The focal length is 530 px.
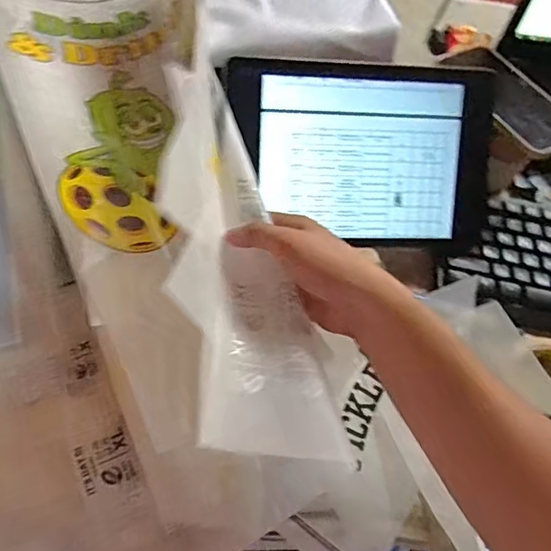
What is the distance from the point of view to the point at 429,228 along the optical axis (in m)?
0.516

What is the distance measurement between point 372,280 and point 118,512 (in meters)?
0.242

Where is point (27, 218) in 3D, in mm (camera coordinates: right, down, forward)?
(-231, -53, 471)

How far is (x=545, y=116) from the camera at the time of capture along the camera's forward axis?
1.733 feet

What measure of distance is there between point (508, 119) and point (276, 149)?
0.744ft

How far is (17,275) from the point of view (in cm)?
44.3

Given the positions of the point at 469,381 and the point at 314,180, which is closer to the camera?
the point at 469,381

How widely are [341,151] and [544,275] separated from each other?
0.761 ft

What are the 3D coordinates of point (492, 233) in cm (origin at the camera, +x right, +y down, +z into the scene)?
(21.7, -4.3, 55.0)

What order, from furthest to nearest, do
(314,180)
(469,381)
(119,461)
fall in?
(314,180), (119,461), (469,381)

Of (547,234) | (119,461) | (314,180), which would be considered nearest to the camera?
(119,461)

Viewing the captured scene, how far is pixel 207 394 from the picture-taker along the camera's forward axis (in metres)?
0.335

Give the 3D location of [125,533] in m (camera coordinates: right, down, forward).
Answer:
(-0.106, 0.180, 0.371)

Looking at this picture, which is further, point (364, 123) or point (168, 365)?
point (364, 123)

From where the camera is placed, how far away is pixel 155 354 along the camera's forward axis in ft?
1.358

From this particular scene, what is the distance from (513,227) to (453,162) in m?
0.105

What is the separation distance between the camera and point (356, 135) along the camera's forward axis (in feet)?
1.605

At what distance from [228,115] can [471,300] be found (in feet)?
0.926

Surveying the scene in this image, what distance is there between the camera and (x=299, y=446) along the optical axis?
1.109 feet

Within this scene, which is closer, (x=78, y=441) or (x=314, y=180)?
(x=78, y=441)

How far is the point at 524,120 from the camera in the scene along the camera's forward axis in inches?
20.51

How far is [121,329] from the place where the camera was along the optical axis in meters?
0.409

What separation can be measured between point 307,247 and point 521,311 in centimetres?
26.9
